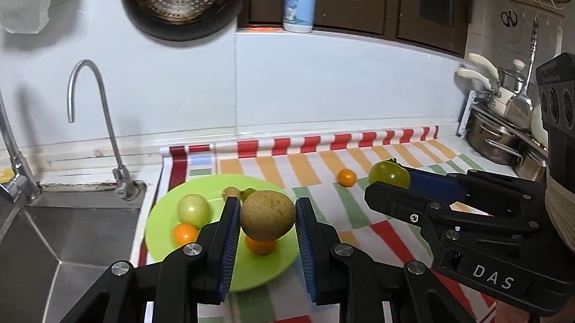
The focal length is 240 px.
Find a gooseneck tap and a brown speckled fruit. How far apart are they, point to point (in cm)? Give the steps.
Gooseneck tap: at (128, 190), depth ≈ 38.2 cm
Brown speckled fruit: at (267, 217), depth ≈ 10.5 cm
Difference in the image plane ≈ 25.7 cm
Depth difference = 38.2 − 10.5 = 27.7 cm
Distance = √(difference in the image plane² + depth difference²) = √(25.7² + 27.7²) = 37.8 cm
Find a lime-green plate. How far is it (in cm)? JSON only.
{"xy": [253, 271], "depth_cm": 25.4}
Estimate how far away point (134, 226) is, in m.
0.335
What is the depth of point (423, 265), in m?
0.062
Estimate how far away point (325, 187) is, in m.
0.418
